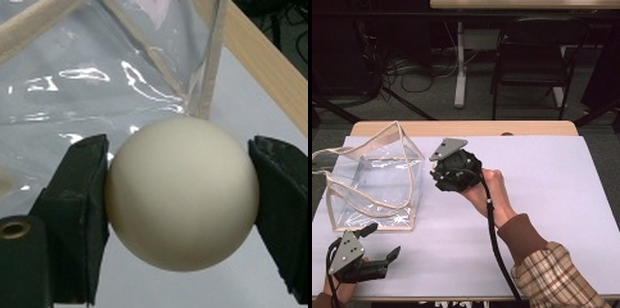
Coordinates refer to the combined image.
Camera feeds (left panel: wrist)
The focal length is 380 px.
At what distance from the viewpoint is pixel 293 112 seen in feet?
1.400

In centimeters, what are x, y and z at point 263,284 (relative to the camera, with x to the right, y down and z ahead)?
(8.3, 9.9, 28.9)

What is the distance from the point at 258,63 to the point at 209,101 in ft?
0.518

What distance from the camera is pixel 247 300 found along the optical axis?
0.279 metres

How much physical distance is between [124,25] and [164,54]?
53mm

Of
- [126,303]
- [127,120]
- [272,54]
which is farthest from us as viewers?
[272,54]

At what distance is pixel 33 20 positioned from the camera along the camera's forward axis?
11.6cm

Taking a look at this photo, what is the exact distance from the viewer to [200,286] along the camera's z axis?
275 millimetres

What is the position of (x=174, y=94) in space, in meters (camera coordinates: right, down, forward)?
(0.020, -0.057, 0.361)

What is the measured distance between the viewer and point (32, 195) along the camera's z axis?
27.1 centimetres

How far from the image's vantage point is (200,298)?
0.270 meters

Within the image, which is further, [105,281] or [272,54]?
[272,54]

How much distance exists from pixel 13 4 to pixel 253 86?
25.5 centimetres

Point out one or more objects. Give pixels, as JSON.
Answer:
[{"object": "cream ball", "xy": [181, 192]}]

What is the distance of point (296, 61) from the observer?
151.0 centimetres

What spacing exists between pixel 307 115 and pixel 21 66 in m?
0.310

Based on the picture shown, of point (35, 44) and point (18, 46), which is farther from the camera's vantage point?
point (35, 44)

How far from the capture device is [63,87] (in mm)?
329
